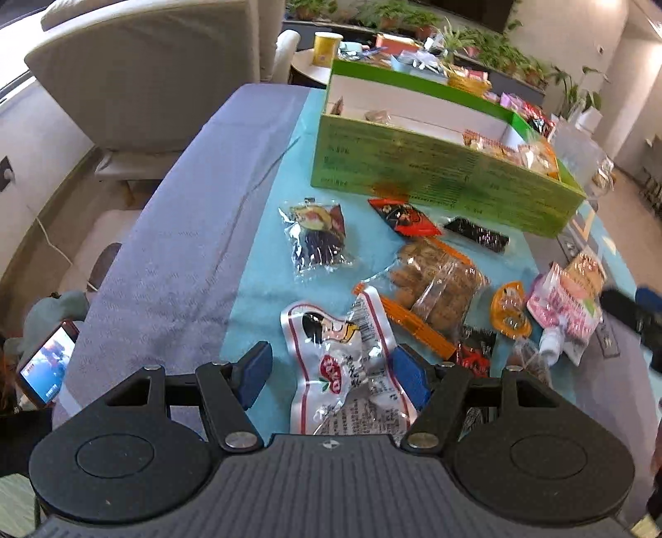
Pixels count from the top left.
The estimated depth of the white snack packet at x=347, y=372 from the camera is 14.0 centimeters.
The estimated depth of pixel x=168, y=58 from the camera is 42.3 centimeters.
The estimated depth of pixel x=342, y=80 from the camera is 34.5 centimeters.
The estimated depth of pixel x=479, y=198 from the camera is 25.0 centimeters.
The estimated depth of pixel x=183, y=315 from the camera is 16.5 centimeters.
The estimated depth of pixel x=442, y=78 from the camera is 81.4 centimeters.
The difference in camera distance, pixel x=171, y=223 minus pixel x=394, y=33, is -156.4 centimeters.
